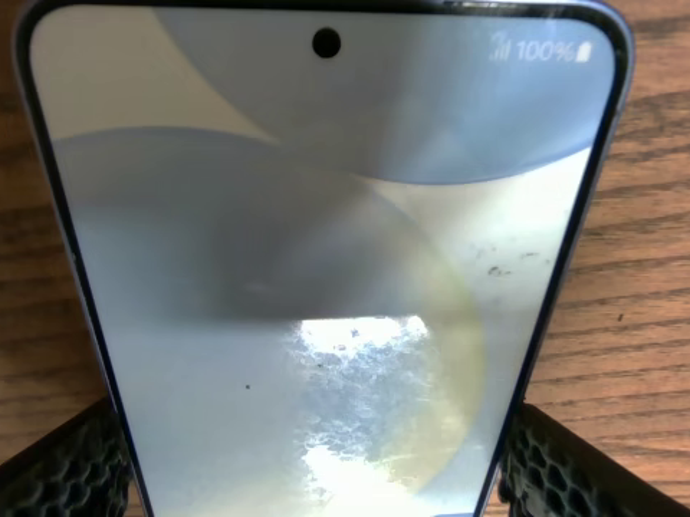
Query: Point the gripper at the phone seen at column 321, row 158: going by the camera picture, up or down?
Result: Up
